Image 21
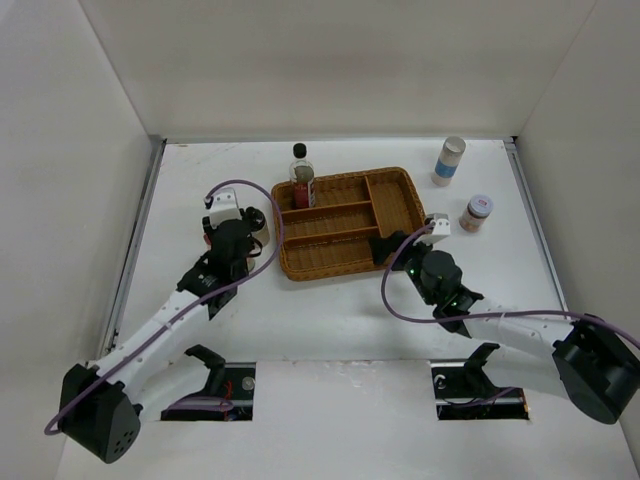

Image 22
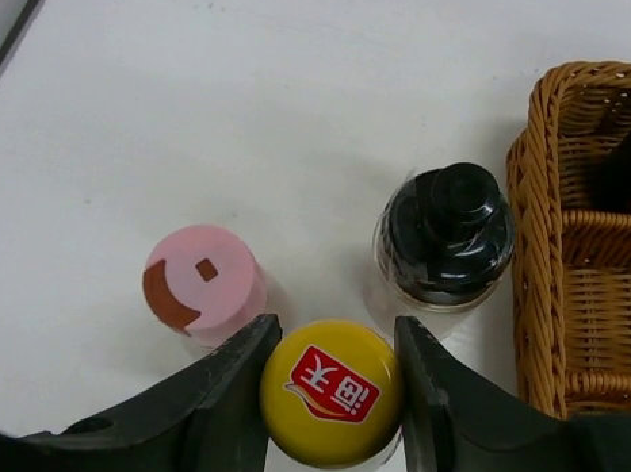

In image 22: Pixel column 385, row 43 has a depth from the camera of 40 cm.
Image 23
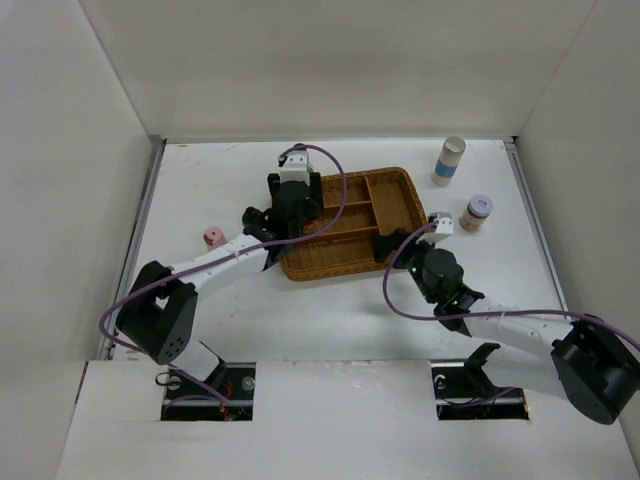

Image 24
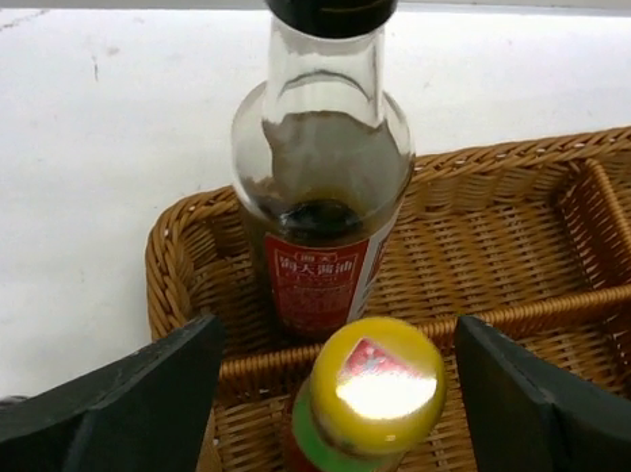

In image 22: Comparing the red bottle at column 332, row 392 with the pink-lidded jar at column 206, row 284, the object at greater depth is the pink-lidded jar.
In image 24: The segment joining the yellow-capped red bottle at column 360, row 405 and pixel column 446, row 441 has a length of 21 cm.
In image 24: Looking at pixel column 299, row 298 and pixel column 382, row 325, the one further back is pixel column 299, row 298.
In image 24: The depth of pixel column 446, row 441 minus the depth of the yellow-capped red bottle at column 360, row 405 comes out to 18 cm.
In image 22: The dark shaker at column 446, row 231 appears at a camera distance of 20 cm.
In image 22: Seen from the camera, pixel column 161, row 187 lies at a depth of 36 cm.
